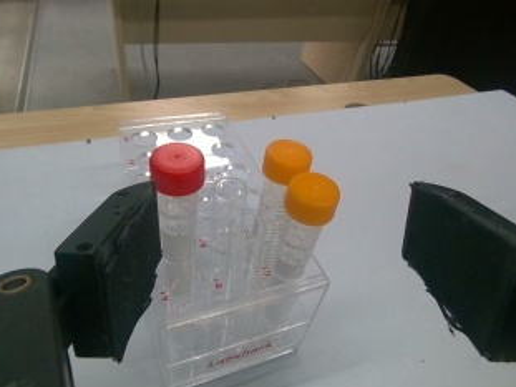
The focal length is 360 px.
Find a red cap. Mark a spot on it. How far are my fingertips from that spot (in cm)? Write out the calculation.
Where the fingertips would meet: pixel (277, 205), depth ≈ 11.2 cm
Red cap: pixel (176, 158), depth ≈ 13.6 cm
Ahead = object depth - fingertip depth = 13.6 - 11.2 = 2.4 cm
Right of the fingertips ≈ -3.6 cm
Down from the fingertips ≈ -1.7 cm
Straight-line distance = √(ahead² + right² + down²) = √(2.4² + (-3.6)² + (-1.7)²) = 4.6 cm
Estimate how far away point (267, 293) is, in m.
0.161
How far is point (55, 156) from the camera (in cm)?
32.4
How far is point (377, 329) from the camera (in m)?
0.233
